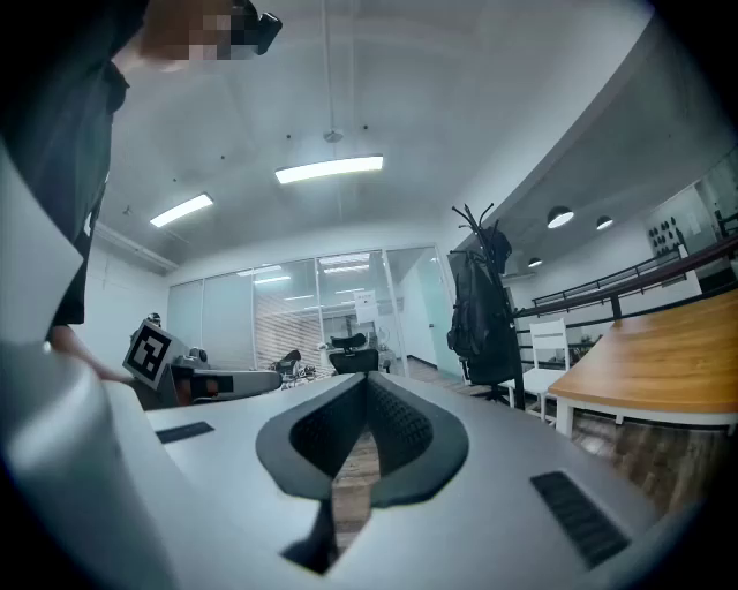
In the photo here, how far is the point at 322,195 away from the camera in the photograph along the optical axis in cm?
238.3

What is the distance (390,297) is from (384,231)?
107.9 cm

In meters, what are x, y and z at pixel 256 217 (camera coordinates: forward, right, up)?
(2.460, -1.904, 1.226)

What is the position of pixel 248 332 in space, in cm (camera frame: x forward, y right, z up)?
(214.3, -174.5, -58.7)

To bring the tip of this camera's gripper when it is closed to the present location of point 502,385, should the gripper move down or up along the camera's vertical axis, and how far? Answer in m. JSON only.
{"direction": "down", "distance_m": 0.968}

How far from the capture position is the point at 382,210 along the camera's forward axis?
9.059ft

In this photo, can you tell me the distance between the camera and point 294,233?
2.579m

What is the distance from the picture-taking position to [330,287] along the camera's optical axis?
247.8 centimetres

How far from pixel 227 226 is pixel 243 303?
1464mm

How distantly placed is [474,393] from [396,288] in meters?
1.881

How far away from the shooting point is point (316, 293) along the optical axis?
240.5 centimetres

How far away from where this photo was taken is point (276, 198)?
2.303 m

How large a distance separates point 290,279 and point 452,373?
116.27 inches

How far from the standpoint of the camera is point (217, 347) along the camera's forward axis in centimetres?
202.9

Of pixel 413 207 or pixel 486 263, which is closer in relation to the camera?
pixel 486 263

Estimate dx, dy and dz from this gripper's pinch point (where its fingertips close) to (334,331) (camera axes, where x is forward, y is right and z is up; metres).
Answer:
(2.203, -0.491, -0.493)

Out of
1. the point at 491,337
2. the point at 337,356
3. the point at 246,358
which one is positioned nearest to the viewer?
the point at 491,337

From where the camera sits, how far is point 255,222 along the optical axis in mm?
2489

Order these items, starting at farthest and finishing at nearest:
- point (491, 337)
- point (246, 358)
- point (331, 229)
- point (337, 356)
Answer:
point (331, 229)
point (246, 358)
point (337, 356)
point (491, 337)

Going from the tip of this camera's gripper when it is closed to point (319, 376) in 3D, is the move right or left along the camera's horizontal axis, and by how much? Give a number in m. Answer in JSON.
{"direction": "left", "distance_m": 0.448}

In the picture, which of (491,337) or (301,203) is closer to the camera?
(491,337)

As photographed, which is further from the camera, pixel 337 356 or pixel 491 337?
pixel 337 356

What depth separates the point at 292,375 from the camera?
4.556 feet

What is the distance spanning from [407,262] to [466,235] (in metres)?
1.013

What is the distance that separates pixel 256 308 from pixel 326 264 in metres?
1.227

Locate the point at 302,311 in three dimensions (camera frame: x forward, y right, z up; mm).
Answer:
(2327, -960, -287)

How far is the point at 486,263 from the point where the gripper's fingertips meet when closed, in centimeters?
94.7
